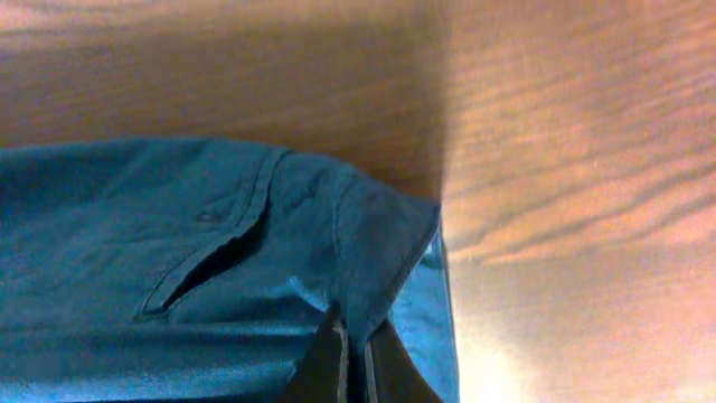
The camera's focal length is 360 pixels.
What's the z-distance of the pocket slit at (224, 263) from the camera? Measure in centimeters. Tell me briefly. 25.1 centimeters, roughly.
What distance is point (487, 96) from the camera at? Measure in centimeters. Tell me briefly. 22.6 centimeters, roughly.
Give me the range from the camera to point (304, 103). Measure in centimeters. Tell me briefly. I'd estimate 24.0 centimeters.
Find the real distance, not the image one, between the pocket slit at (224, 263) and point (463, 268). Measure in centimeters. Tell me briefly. roughly 16.8 centimeters
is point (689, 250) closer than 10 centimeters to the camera No
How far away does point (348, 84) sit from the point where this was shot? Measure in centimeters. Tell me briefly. Point (348, 84) sits about 23.3 centimeters away.
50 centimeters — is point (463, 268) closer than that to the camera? Yes
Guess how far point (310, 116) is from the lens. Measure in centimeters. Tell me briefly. Roughly 24.2 centimeters.
